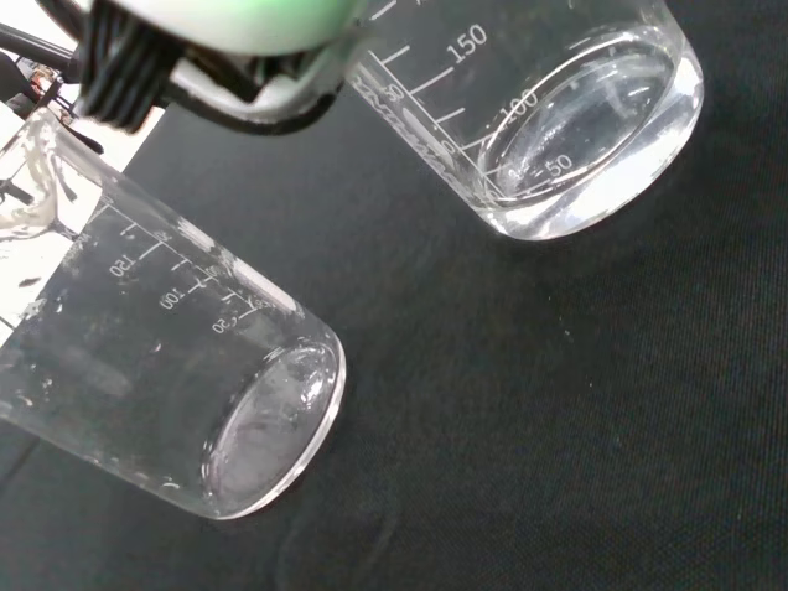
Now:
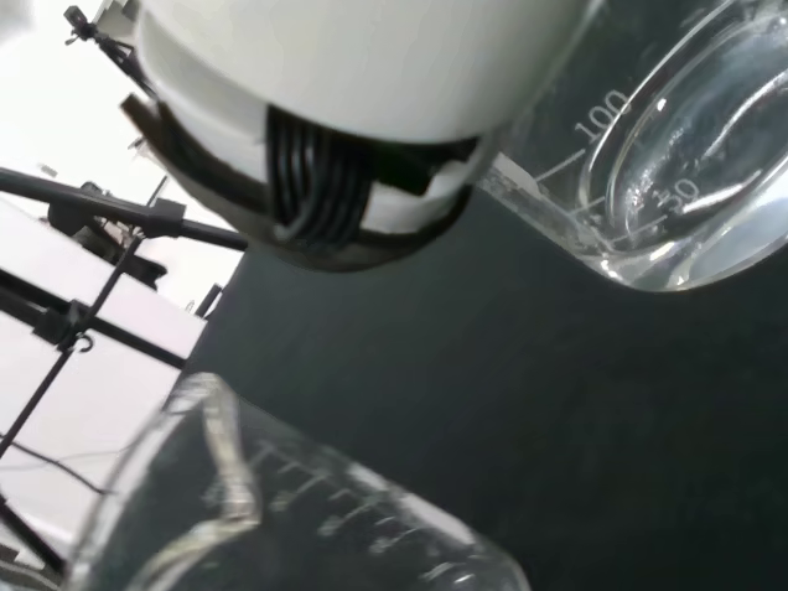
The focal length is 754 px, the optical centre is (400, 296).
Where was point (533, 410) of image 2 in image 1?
[388, 221]
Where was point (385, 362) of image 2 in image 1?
[273, 194]
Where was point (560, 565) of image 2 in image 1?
[381, 341]
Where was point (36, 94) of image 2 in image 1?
out of view
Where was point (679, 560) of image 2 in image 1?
[474, 325]
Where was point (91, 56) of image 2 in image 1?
out of view
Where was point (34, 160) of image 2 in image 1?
out of view
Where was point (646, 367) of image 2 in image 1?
hidden
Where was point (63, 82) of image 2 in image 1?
out of view
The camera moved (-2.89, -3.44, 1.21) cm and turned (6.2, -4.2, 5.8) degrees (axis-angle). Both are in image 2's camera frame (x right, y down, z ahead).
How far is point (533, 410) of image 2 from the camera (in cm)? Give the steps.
Same point in image 1: (388, 221)
Lens distortion: small
Corrected for the turn = (388, 221) rotated by (-6.2, 4.2, -5.8) degrees = (440, 301)
Shift in y = 301 - 410 = -109 px
Pixels from centre = 301 - 296 = 5 px
Depth = (focal length · move down - pixels from centre · move ahead) / shift = (754 · (-3.44) - 5 · 1.21) / (-109) = (-2593.76 - 6.05) / (-109) = -2599.81 / (-109) = 23.9 cm
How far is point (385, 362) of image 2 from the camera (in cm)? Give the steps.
Same point in image 1: (273, 194)
Lens distortion: small
Corrected for the turn = (273, 194) rotated by (-6.2, 4.2, -5.8) degrees = (325, 287)
Shift in y = 287 - 362 = -75 px
Pixels from centre = 287 - 296 = -9 px
Depth = (focal length · move down - pixels from centre · move ahead) / shift = (754 · (-3.44) - (-9) · 1.21) / (-75) = (-2593.76 - (-10.89)) / (-75) = -2582.87 / (-75) = 34.4 cm
